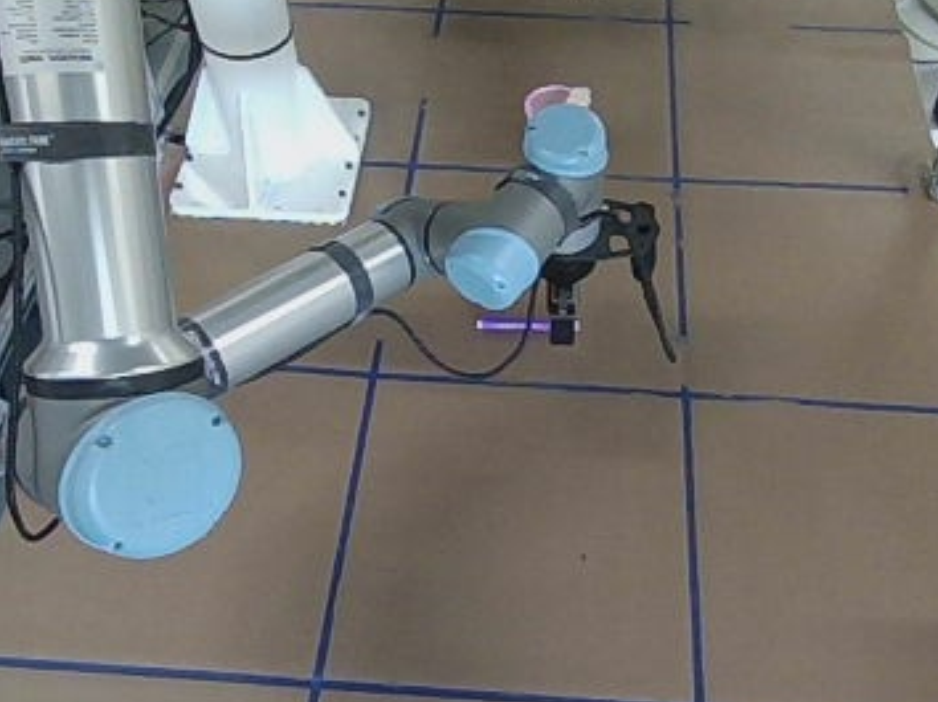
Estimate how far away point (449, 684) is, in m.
1.021
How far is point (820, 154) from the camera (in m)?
1.501
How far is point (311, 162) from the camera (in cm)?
145.6
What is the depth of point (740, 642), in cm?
105.3
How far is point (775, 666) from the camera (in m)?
1.034
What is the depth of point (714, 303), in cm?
132.4
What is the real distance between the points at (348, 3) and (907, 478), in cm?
122.9
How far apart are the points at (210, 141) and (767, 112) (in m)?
0.867
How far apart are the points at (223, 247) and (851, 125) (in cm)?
98.0
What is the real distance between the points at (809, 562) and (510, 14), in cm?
110.8
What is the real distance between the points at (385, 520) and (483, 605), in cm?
15.7
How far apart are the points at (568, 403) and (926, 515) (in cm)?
43.9
